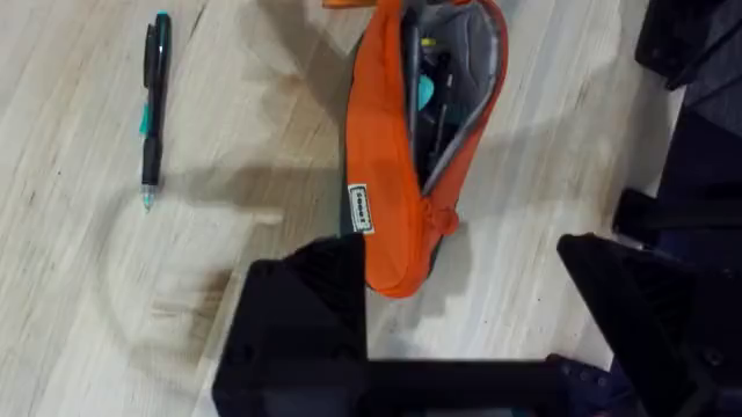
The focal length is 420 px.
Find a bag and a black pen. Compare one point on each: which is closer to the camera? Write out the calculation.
Bag: at (434, 45), depth: about 35.2 cm
Black pen: at (158, 30), depth: about 31.1 cm
Comparison: 31.1 < 35.2
Answer: black pen
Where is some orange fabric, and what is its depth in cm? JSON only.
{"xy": [413, 219], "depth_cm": 26.6}
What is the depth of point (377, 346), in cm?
35.1
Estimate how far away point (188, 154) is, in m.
0.32
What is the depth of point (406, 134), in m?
0.26
